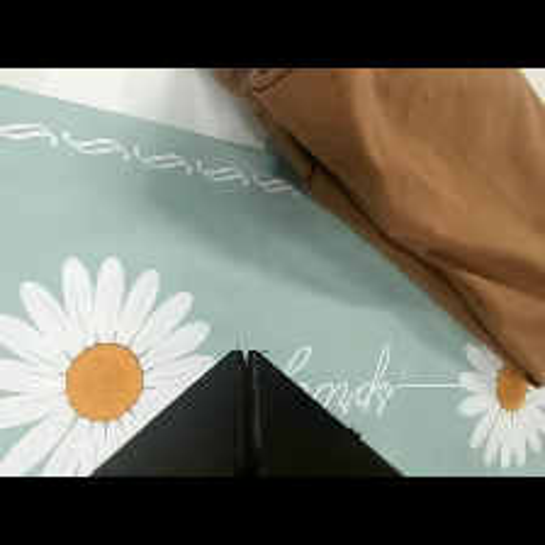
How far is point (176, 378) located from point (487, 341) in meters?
0.243

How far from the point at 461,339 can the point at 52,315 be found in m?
0.280

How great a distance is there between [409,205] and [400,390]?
123 mm

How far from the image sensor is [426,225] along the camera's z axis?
34.5cm

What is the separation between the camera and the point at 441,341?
403 mm

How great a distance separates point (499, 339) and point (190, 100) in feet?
0.887

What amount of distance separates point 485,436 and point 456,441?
0.102ft

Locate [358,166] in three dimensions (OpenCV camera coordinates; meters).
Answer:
(0.057, -0.063, 0.321)

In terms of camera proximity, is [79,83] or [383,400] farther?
[383,400]

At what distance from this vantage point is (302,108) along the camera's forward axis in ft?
0.967

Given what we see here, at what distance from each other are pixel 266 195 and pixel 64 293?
0.125 metres

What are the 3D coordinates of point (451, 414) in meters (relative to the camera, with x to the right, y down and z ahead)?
(0.137, 0.092, 0.406)

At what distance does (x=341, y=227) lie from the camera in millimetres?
361

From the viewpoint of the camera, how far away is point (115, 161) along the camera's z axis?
11.35 inches

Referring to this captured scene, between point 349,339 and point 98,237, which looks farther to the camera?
point 349,339

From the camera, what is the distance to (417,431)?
0.388 meters

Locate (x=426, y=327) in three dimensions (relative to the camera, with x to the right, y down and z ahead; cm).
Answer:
(11.7, 3.1, 39.6)

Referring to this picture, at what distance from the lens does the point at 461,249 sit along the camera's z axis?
0.361m

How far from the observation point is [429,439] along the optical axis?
1.292 ft

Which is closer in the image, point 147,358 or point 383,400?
point 147,358

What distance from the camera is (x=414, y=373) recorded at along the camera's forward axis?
38.9 centimetres
